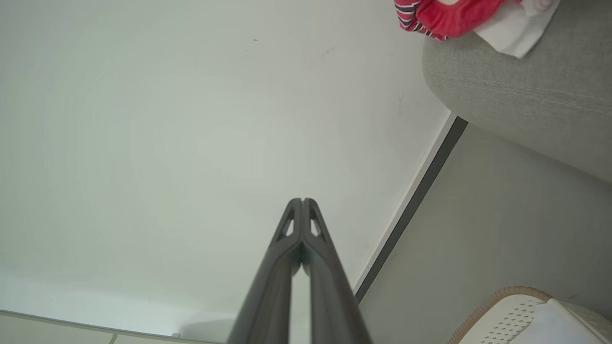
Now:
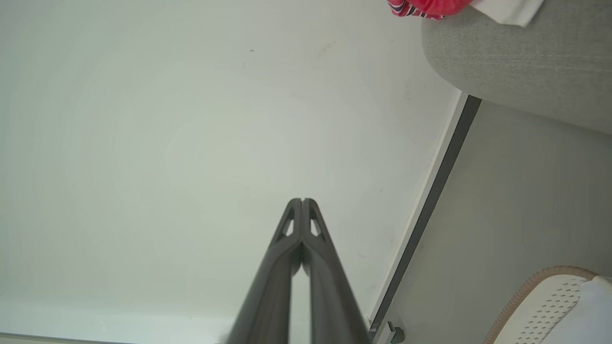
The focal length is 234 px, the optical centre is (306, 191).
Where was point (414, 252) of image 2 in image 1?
[386, 260]
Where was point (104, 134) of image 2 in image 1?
[88, 100]
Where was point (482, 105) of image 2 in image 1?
[467, 127]
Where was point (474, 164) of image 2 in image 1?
[453, 183]
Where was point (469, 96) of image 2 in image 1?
[457, 118]
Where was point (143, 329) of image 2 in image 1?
[101, 310]
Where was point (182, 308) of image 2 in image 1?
[146, 292]
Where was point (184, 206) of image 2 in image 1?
[162, 186]
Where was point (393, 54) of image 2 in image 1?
[392, 66]
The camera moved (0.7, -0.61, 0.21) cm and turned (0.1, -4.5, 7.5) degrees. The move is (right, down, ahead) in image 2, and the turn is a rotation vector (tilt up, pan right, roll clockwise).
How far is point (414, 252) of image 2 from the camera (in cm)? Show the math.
Match in image 1: (386, 260)
Lens distortion: small
Without the rotation = (386, 260) rotated by (-0.1, 4.5, -7.5) degrees = (416, 250)
Parallax in x = 416 − 414 = 2 px, too small to triangulate
Estimated depth ≈ 86.4 cm
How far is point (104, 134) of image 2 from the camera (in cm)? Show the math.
Match in image 1: (88, 100)
Lens distortion: too large to triangulate
Estimated depth ≈ 58.8 cm
